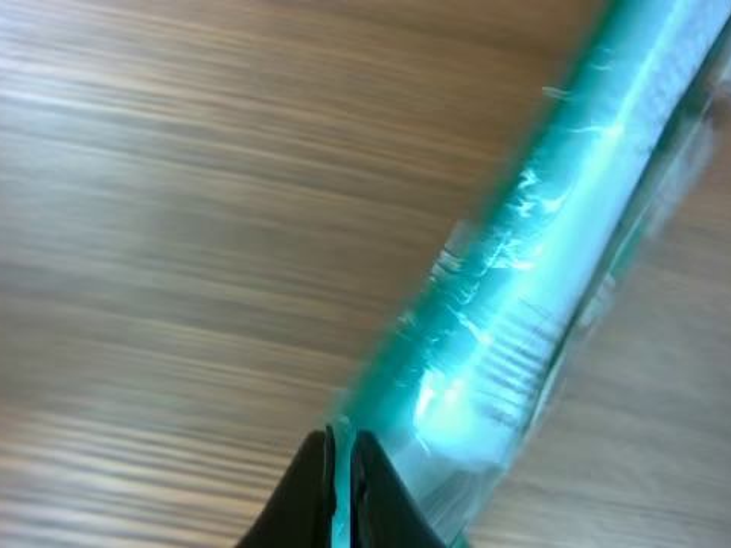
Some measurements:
- camera-to-spot at pixel (673, 504) distance: 21.8 centimeters
- sensor-to-spot at pixel (143, 22) distance: 18.9 centimeters
- camera range to the spot at pixel (250, 315): 20.0 centimeters
- depth reading for the spot at pixel (43, 233): 19.2 centimeters
- the spot at pixel (221, 131) range from camera: 19.4 centimeters
- the spot at pixel (151, 72) camera range: 19.0 centimeters
- the spot at pixel (379, 344) distance from viewpoint: 20.5 centimeters
